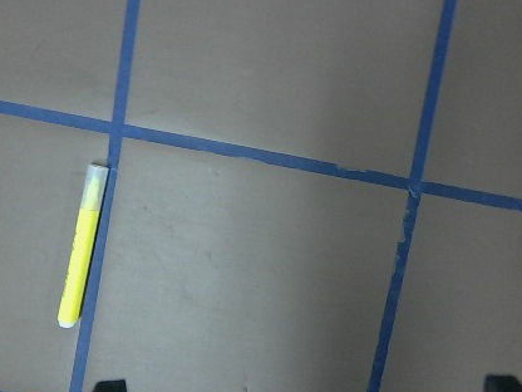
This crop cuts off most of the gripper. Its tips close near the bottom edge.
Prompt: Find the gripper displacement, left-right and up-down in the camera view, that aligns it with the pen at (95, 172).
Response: 14.2cm left and 3.0cm up, roughly.

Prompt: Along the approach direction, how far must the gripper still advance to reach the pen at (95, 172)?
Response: The pen at (95, 172): 30.4cm.

